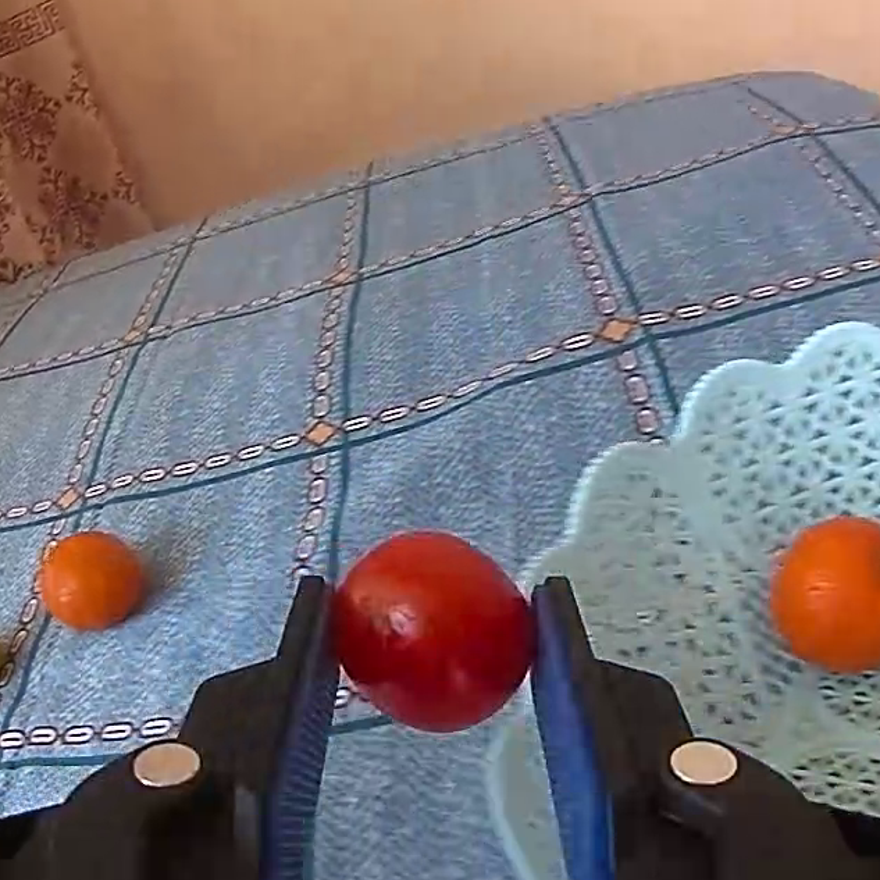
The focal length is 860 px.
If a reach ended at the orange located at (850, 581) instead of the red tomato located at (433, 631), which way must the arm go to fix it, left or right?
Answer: Left.
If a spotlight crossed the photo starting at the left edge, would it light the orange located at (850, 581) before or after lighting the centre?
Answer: After.
